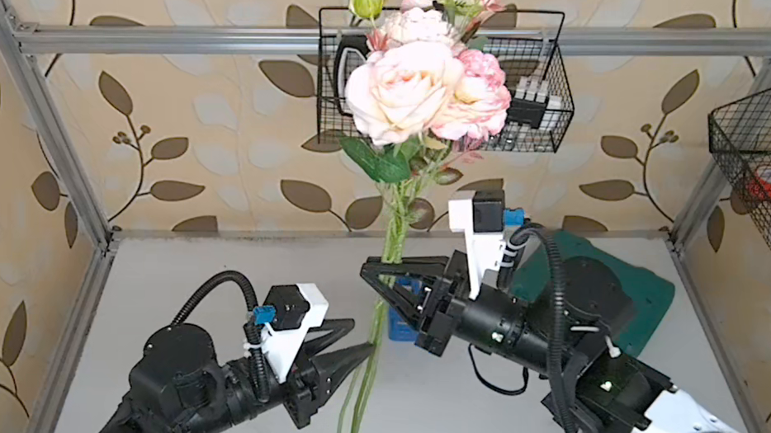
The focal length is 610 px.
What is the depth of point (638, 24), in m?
0.92
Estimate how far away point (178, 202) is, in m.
1.21
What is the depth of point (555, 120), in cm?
85.2
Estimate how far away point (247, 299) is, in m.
0.53
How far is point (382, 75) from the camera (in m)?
0.43
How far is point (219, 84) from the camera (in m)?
1.01
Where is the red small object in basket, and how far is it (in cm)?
(756, 185), 82.8 cm
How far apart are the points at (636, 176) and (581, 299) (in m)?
0.79
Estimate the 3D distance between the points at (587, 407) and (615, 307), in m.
0.09
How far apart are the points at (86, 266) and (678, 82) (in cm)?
114.5
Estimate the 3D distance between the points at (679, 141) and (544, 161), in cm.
23.5
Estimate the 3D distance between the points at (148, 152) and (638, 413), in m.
0.94
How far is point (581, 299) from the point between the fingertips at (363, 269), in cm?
20.4
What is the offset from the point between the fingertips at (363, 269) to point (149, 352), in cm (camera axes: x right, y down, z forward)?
-17.4, 7.2, -9.7
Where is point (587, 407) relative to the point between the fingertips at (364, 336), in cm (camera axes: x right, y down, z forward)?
18.5, 5.1, -11.6
